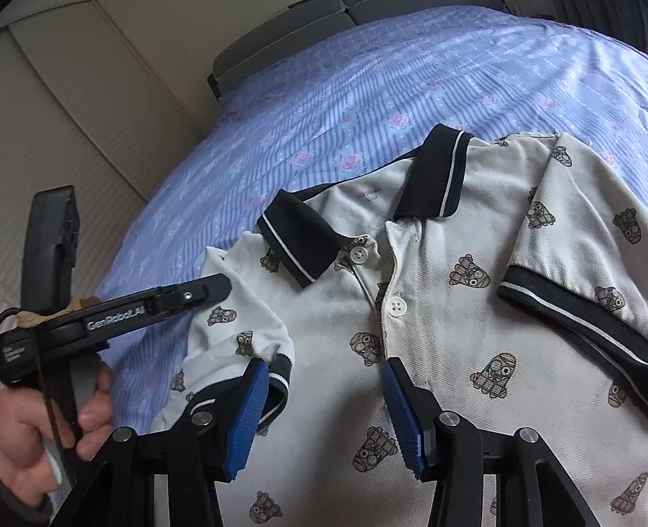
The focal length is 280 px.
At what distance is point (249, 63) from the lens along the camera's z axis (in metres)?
1.34

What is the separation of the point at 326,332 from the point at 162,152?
191.8 centimetres

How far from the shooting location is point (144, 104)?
1.43 metres

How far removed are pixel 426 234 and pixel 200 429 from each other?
5.69 inches

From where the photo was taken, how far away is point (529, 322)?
0.345 ft

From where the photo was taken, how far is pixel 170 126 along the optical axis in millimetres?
1654

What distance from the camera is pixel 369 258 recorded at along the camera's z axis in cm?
16.8

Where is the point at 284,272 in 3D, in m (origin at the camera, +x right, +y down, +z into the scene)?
(-0.028, 0.006, 0.200)

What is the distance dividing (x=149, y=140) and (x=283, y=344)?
1.90 m

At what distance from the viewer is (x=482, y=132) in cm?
18.9

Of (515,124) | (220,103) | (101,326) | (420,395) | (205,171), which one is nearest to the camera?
(420,395)

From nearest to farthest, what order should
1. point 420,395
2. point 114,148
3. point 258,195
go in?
point 420,395 < point 258,195 < point 114,148

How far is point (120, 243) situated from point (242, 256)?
1.35 meters

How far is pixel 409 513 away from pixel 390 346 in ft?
0.27

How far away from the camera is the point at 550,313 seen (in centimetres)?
9.8

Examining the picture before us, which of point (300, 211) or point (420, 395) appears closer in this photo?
point (420, 395)

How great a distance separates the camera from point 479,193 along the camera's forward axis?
151mm

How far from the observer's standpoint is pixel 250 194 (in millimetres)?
290

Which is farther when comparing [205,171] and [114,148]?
[114,148]

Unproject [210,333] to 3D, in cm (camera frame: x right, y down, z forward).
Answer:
(-7.7, 4.6, 17.8)

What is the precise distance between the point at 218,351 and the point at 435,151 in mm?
192

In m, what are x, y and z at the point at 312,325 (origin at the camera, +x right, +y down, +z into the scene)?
(-0.007, 0.036, 0.163)

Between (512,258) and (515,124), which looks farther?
(515,124)
